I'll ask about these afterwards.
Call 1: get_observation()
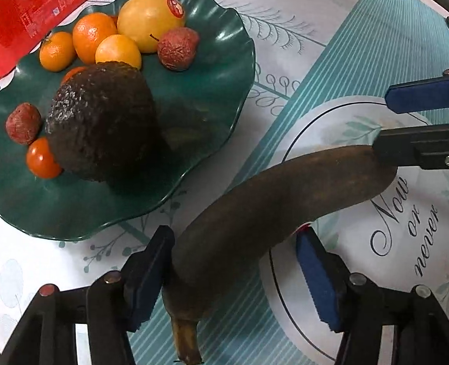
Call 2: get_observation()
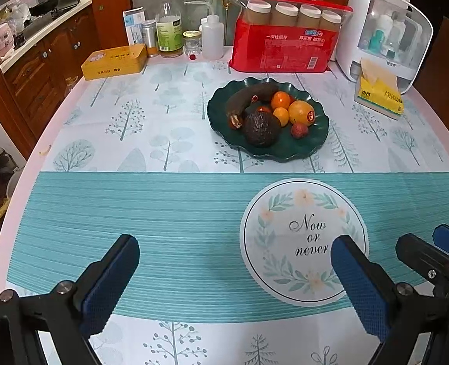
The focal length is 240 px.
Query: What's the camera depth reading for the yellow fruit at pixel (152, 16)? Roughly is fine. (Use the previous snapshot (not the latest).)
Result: Approximately 13 cm
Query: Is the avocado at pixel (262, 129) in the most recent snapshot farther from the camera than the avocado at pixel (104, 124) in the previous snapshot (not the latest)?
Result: Yes
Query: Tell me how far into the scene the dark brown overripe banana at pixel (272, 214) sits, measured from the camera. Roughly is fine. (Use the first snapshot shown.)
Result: Approximately 10 cm
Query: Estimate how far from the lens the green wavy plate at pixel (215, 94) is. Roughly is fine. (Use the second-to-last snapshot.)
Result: Approximately 14 cm
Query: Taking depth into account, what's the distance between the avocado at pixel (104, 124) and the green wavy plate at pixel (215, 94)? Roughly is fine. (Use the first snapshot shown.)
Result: Approximately 8 cm
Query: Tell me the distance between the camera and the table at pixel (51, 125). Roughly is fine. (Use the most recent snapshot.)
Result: Approximately 46 cm
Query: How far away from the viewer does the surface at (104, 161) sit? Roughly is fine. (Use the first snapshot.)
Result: Approximately 10 cm
